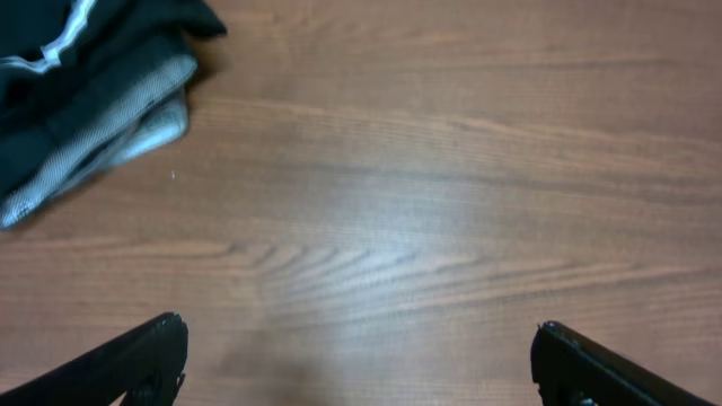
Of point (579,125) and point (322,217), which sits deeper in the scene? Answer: point (579,125)
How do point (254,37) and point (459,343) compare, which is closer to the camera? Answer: point (459,343)
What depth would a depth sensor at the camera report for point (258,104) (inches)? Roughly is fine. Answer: 16
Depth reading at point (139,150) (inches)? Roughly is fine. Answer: 15
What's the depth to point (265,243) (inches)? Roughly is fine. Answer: 14
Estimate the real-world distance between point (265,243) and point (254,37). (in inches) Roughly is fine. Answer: 10
